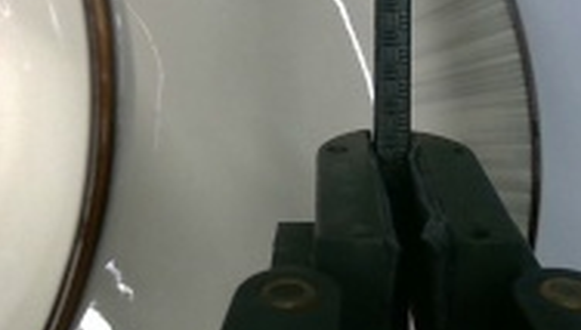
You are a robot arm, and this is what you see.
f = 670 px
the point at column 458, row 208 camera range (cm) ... 8.2
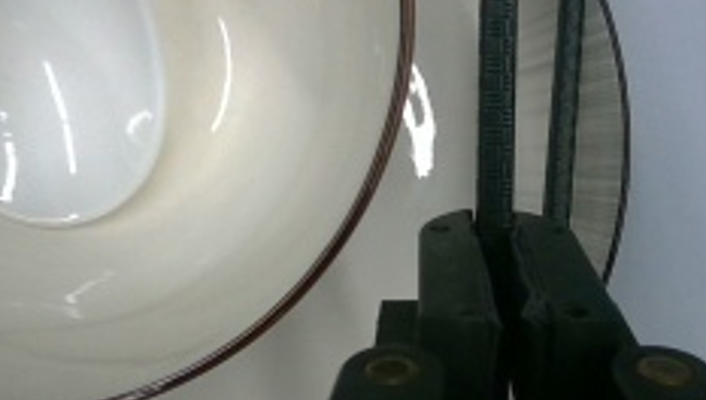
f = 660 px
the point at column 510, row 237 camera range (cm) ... 9.7
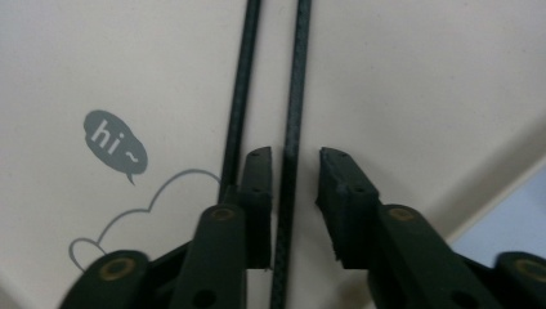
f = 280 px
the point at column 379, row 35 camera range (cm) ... 10.4
